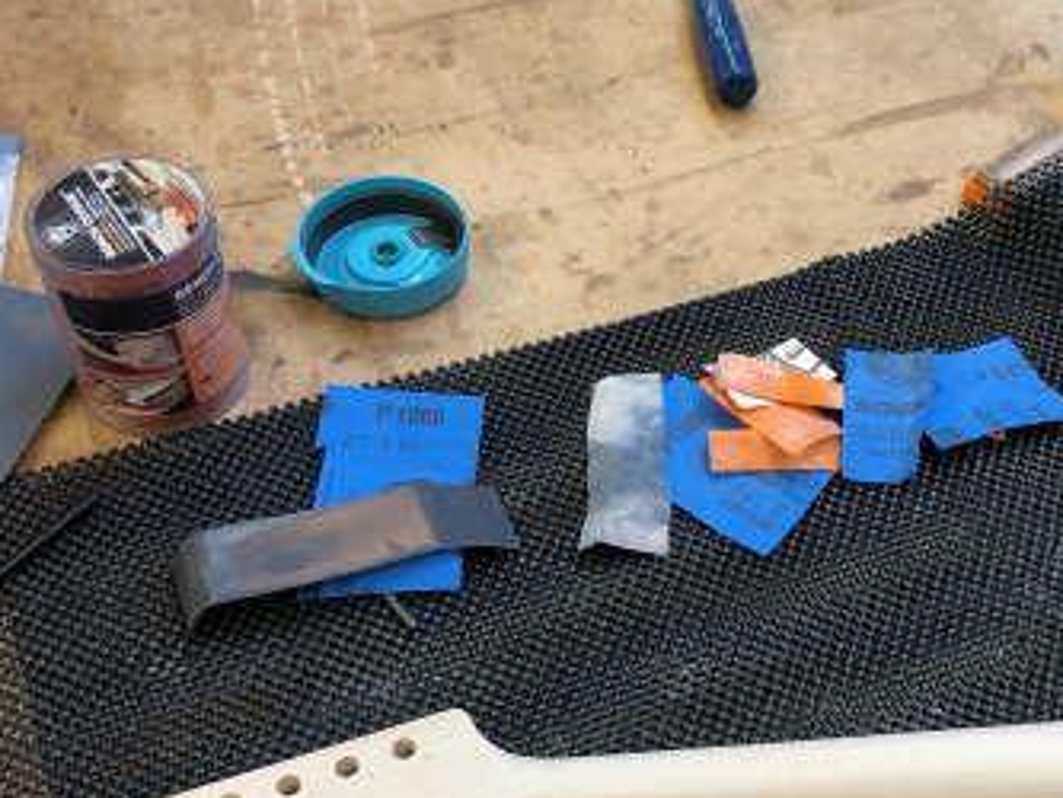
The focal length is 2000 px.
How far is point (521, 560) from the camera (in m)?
0.885
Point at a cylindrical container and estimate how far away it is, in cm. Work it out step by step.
Pixel: (138, 292)
Endpoints: (90, 164), (186, 426)
Size in the image = sqrt((186 - 90)^2 + (426 - 164)^2) = 279 px
Real size: about 12.0 cm
Depth = focal length * real size / size in the image = 2000 * 12.0 / 279 = 86.0 cm
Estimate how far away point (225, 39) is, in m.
1.102
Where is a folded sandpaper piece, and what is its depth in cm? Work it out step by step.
Pixel: (336, 541)
Endpoints: (173, 576), (502, 509)
Size in the image = sqrt((502 - 173)^2 + (576 - 509)^2) = 336 px
Real size: about 14.5 cm
Depth = focal length * real size / size in the image = 2000 * 14.5 / 336 = 86.3 cm
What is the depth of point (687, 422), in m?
0.936
